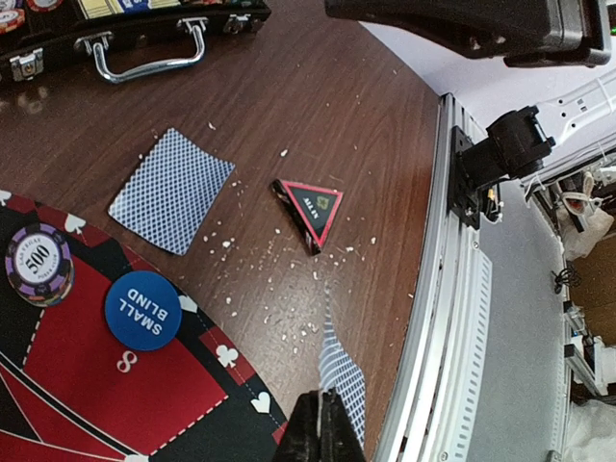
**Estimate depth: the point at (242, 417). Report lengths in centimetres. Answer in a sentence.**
In camera coordinates, the point at (242, 417) has a depth of 18.7 cm.

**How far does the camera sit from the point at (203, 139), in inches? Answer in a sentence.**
Along the camera's viewing axis, the point at (203, 139) is 9.4 in out.

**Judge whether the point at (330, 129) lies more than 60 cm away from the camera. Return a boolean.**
False

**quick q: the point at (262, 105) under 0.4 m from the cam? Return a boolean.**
True

